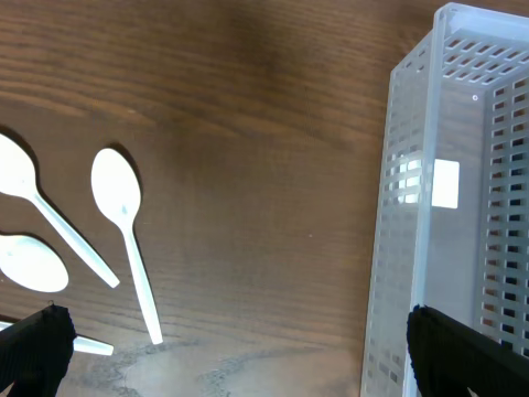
Q: Tell me whether the white plastic spoon at pixel column 31, row 265 is left or right of the end effector.
A: left
Q: By how much should the gripper move forward to bring its tips level with the white plastic spoon at pixel column 31, row 265?
A: 169 millimeters
